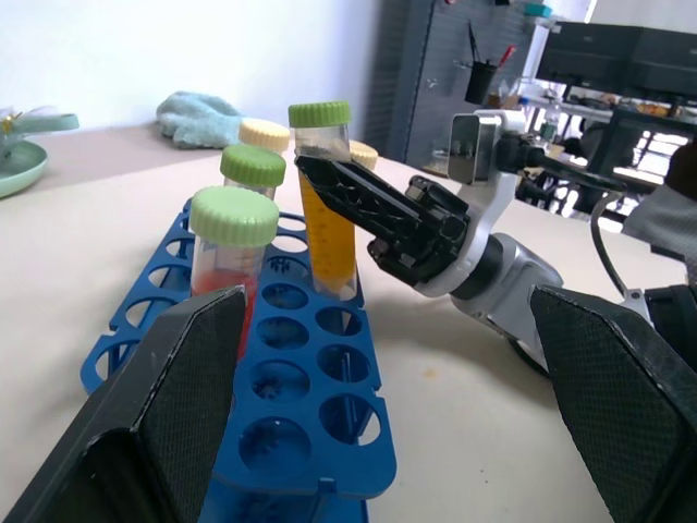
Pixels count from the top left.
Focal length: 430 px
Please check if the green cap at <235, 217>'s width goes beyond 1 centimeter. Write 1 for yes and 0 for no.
1
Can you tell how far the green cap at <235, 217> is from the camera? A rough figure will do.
6 inches
